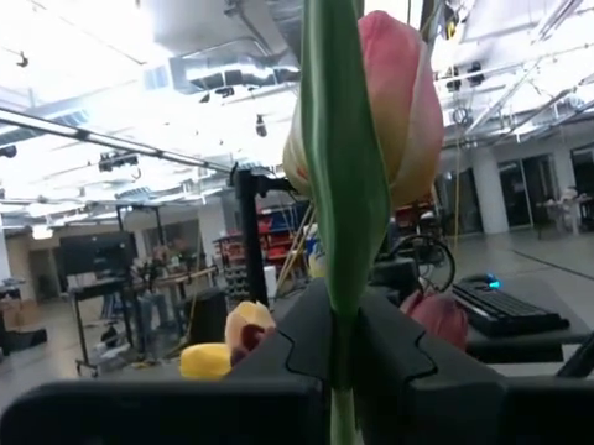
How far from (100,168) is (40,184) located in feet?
2.471

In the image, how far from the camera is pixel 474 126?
4657 millimetres

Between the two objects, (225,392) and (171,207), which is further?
(171,207)

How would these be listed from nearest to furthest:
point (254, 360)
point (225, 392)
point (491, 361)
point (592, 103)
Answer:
point (225, 392)
point (254, 360)
point (491, 361)
point (592, 103)

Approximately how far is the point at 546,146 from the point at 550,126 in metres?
0.238

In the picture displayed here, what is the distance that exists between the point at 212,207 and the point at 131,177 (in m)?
1.100

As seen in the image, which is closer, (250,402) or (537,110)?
(250,402)

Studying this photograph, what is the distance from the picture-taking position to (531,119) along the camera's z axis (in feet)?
15.279

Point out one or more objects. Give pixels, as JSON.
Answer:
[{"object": "pink tulip", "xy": [379, 105]}]

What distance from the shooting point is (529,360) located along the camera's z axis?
2.416 feet

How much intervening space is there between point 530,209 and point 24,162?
237.60 inches

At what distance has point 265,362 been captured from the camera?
2.44 inches

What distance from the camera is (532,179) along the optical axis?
4688 millimetres

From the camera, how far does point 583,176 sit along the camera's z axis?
15.310ft

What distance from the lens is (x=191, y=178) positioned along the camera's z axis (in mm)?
4942

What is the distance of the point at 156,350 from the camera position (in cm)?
380.7

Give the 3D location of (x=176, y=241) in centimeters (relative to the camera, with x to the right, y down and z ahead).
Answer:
(-135.7, 21.8, 452.2)

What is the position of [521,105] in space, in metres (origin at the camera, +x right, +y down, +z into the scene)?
(2.641, -1.374, 4.665)
